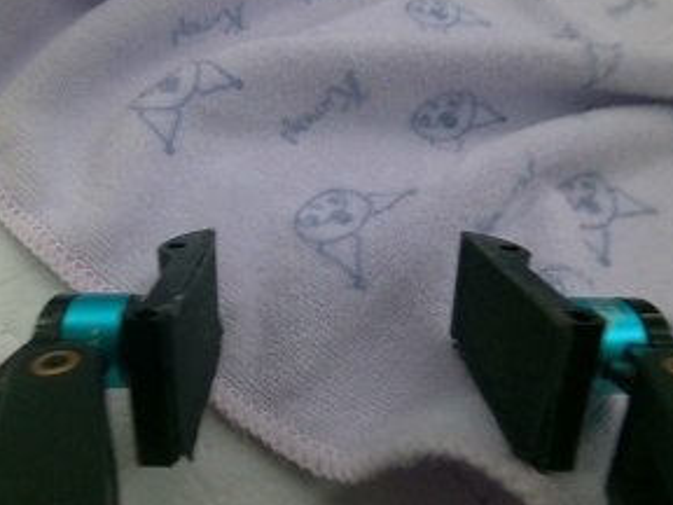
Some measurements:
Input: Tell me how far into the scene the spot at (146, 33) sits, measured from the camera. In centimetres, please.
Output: 13.3 centimetres.
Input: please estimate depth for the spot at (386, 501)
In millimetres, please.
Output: 82 millimetres.
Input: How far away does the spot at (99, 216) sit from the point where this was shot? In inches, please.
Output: 3.8 inches.
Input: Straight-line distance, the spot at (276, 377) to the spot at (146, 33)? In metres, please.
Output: 0.102 metres.
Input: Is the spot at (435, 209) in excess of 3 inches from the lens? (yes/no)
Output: Yes.
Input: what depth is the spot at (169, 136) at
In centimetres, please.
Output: 11.4 centimetres.
